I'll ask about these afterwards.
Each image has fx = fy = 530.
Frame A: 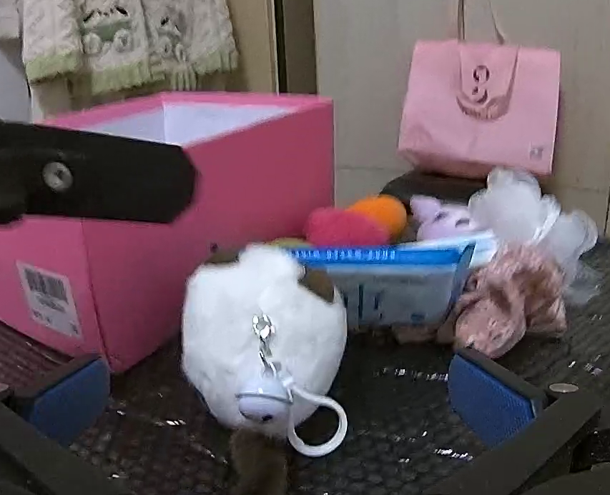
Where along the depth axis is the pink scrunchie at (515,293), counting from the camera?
25.4 centimeters
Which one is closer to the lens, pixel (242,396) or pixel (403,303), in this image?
pixel (242,396)
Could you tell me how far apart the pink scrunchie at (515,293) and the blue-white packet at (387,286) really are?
6.6 centimeters
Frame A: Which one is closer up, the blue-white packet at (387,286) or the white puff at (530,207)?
the blue-white packet
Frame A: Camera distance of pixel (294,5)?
139.4 centimeters
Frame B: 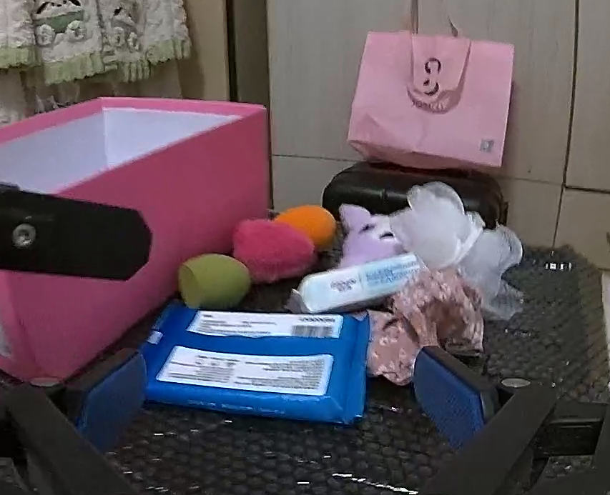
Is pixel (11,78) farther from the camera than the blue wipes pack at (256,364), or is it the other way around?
pixel (11,78)
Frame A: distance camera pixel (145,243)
27.3 centimeters
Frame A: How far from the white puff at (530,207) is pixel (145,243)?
23.7 centimeters
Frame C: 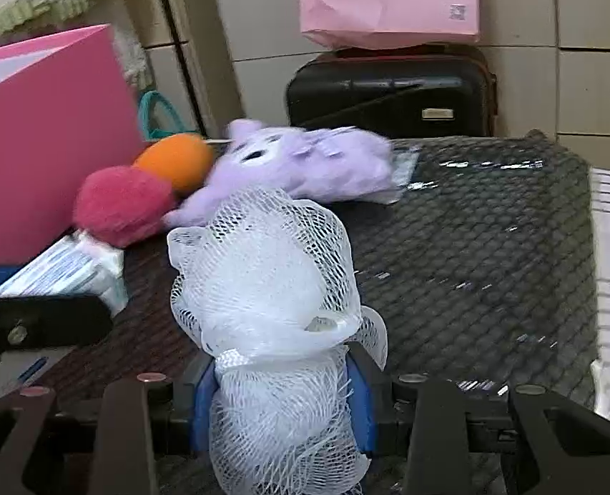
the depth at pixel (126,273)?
27.7 centimeters
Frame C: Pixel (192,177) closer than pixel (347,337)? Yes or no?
no
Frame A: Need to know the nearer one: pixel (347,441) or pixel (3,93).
pixel (347,441)
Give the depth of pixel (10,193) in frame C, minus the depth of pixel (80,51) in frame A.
-71.4 centimeters
